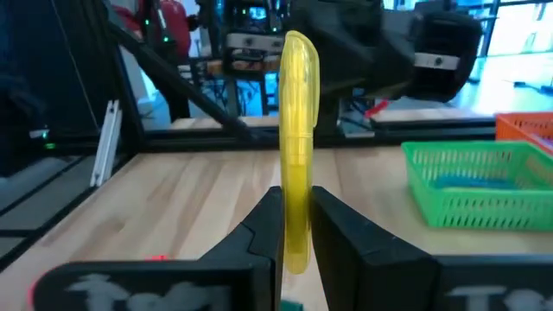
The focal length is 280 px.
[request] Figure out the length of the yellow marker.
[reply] about 8.7cm
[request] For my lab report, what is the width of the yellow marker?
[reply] about 1.1cm
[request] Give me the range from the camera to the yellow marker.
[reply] about 9.3cm
